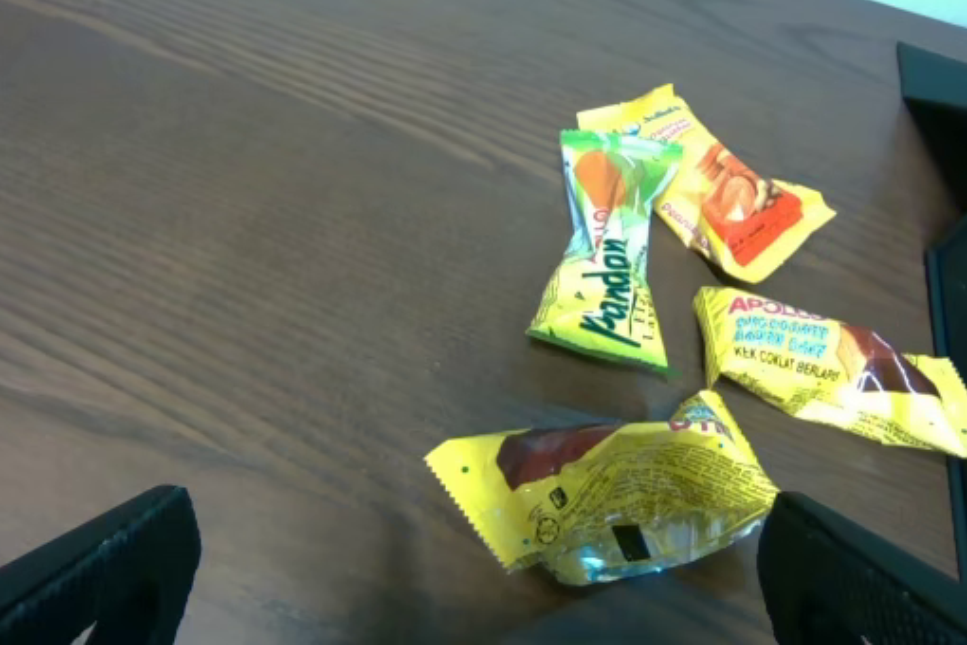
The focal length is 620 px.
Give the lateral move that would center the gripper on the yellow snack packet seen at (598,501). (Unit: cm)
Answer: Taken left-right from the claw, the yellow snack packet seen at (598,501) is located 3.7 cm to the right.
distance camera the yellow snack packet seen at (598,501)
(Unit: cm)
Answer: Looking through the camera, the yellow snack packet seen at (598,501) is about 18.1 cm away.
